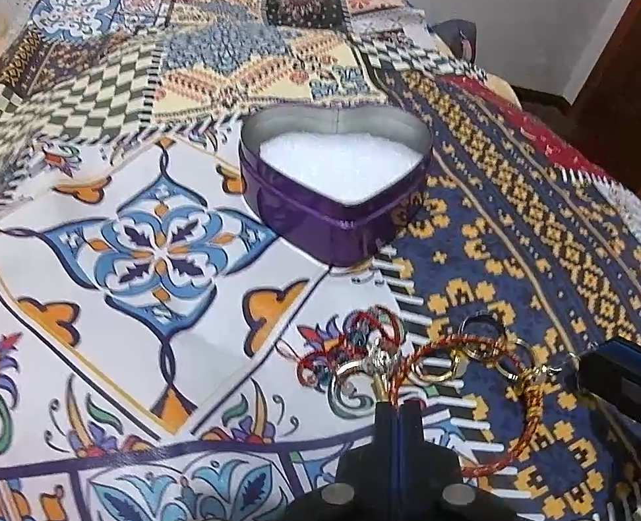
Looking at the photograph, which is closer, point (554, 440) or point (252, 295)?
point (554, 440)

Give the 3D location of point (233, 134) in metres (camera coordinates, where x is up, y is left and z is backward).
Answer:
(0.081, 0.058, -0.247)

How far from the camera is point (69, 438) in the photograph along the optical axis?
0.10 meters

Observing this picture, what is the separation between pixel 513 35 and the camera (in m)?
1.54

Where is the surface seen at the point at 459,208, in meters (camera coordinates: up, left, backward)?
(0.030, -0.075, -0.212)

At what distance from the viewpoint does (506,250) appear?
0.624ft

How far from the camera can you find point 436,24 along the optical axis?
133.0 centimetres

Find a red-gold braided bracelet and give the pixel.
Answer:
(504, 415)

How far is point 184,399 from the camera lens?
11.7cm

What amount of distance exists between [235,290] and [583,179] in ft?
0.85

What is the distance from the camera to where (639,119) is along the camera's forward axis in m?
1.36

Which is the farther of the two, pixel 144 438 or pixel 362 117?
pixel 362 117

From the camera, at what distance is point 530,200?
222 millimetres

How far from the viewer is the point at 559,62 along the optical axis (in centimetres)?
168.8

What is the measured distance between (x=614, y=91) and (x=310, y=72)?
1.98 metres

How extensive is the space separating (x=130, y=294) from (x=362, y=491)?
0.12 metres

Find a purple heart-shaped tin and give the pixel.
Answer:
[333, 177]

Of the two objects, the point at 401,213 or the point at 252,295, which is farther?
the point at 401,213

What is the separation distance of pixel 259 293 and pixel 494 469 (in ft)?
0.37
